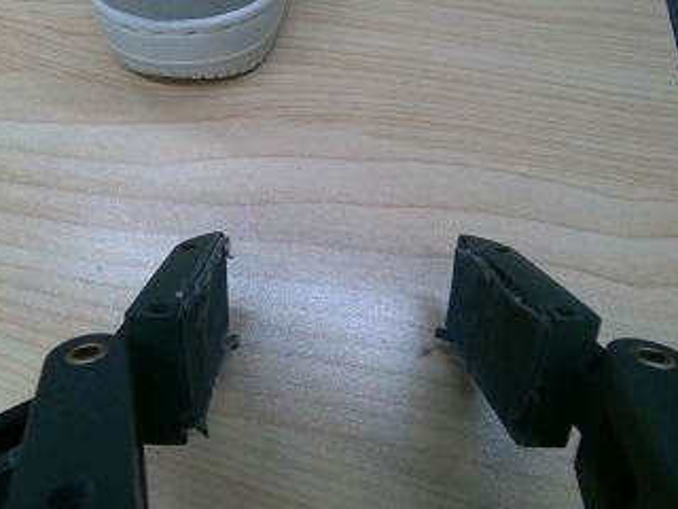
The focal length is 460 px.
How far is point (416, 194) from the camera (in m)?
0.128
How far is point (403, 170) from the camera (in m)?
0.131
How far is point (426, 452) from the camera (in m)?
0.095
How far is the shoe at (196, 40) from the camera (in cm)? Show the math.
Physical span ≈ 5.1 cm
Endpoints: (106, 40), (276, 40)
Span in pixels = 276 − 106 = 170 px
Distance = focal length × physical span / span in pixels = 460 × 5.1 / 170 = 13.8 cm
